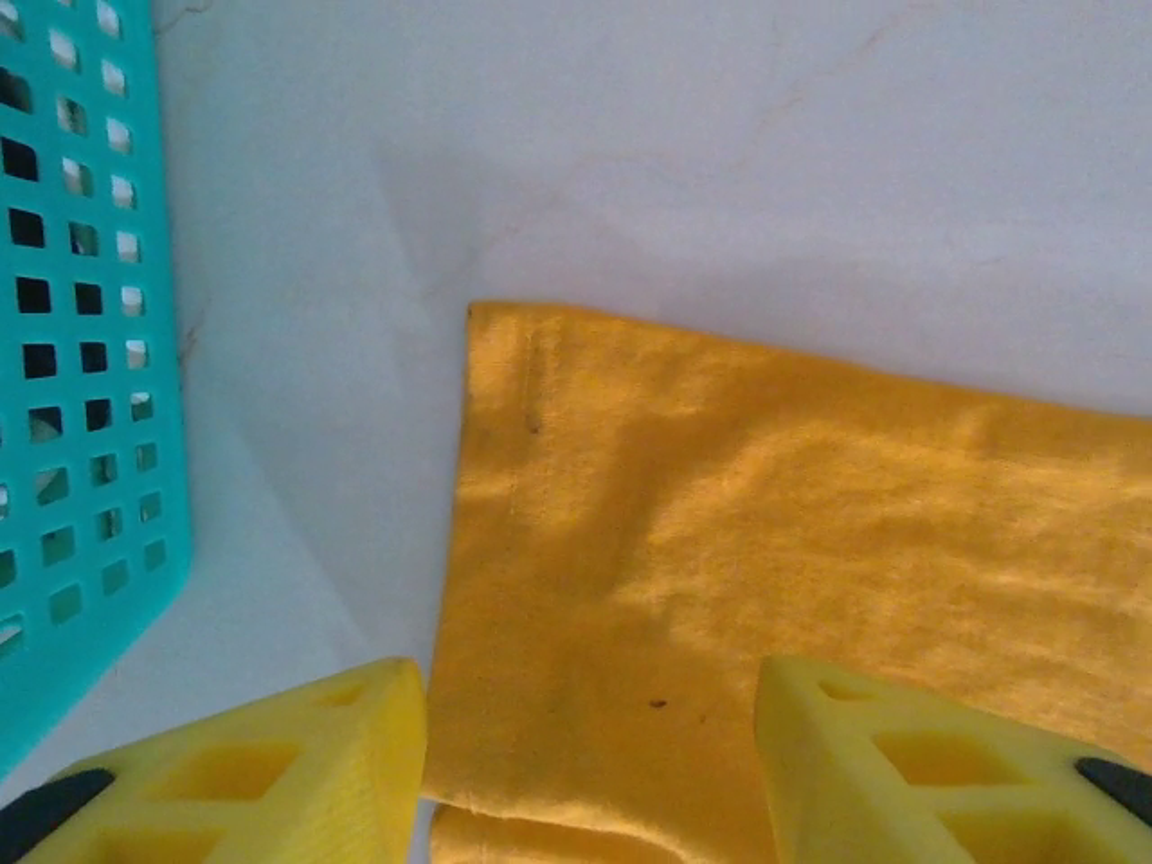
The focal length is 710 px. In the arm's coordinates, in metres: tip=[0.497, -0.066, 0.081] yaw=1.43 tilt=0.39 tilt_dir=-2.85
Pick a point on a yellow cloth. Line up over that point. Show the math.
Yellow cloth: at (686, 504)
Going straight down, the gripper lands at: (630, 579)
Error right in the picture ≈ 0.011 m
Error up in the picture ≈ 0.016 m
Picture right, in the arm's axes = (cos(yaw), sin(yaw)) = (cos(1.43), sin(1.43)) = (0.140, 0.990)
Picture up, in the arm's axes = (-sin(yaw), cos(yaw)) = (-0.990, 0.140)
Move = error right × picture right + error up × picture up = 0.011 × (0.140, 0.990) + 0.016 × (-0.990, 0.140) = (-0.014, 0.013) m
Goal = tip + move = (0.497, -0.066) + (-0.014, 0.013) = (0.483, -0.053) m
Distance to move = √((-0.014)² + 0.013²) = 0.019 m
Lined up already (within 0.02 m)? 0.019 < 0.02, so yes
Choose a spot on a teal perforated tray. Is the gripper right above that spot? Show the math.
Teal perforated tray: at (94, 476)
Going straight down, the gripper lands at: (630, 579)
Error right in the picture ≈ -0.100 m
Error up in the picture ≈ 0.023 m
Picture right, in the arm's axes = (cos(yaw), sin(yaw)) = (cos(1.43), sin(1.43)) = (0.140, 0.990)
Picture up, in the arm's axes = (-sin(yaw), cos(yaw)) = (-0.990, 0.140)
Move = error right × picture right + error up × picture up = -0.100 × (0.140, 0.990) + 0.023 × (-0.990, 0.140) = (-0.037, -0.096) m
Goal = tip + move = (0.497, -0.066) + (-0.037, -0.096) = (0.460, -0.162) m
Distance to move = √((-0.037)² + (-0.096)²) = 0.103 m
Lined up (within 0.02 m)? 0.103 ≥ 0.02, so no
